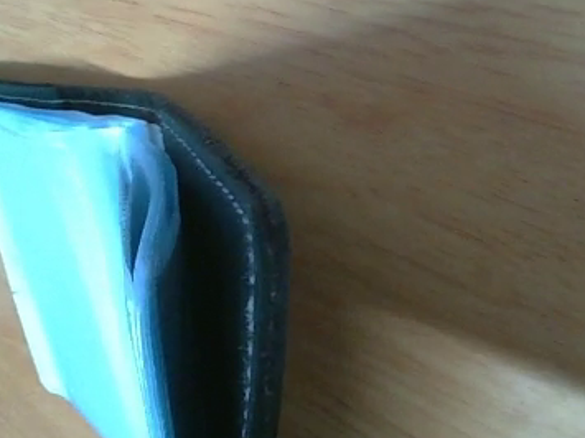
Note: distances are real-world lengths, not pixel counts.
Point (14, 158) and point (175, 107) sit about 6.1 cm from each other.
The scene depth at point (234, 330) is 10.5 cm.
Comparing how far point (463, 315) and point (175, 107) are from the camera, the nearer is point (463, 315).
Of point (351, 284) and point (406, 35), the one farther from the camera is point (351, 284).
In this photo, of point (491, 297) and point (14, 158), the one closer to the camera is point (491, 297).
Taking depth into account, point (406, 35) and point (491, 297) are 3.9 cm apart.
The direct distance between point (234, 330) and point (463, 315) works out to 3.6 cm.
